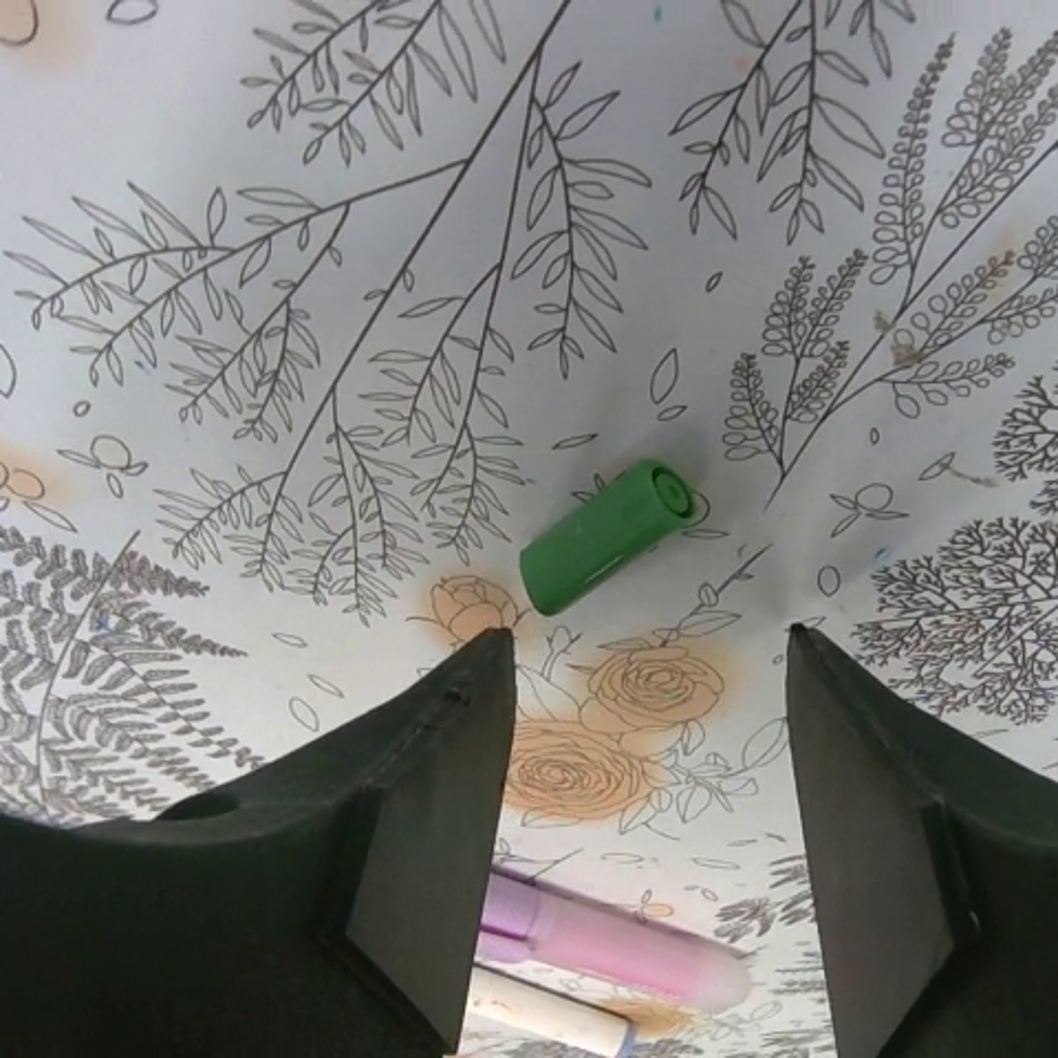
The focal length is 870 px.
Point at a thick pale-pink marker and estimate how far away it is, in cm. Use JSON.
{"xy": [530, 924], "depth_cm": 23.1}
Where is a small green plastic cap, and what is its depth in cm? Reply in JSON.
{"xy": [646, 501], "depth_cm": 13.2}
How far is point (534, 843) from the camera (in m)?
0.224
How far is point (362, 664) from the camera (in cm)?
17.4
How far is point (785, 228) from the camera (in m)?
0.107
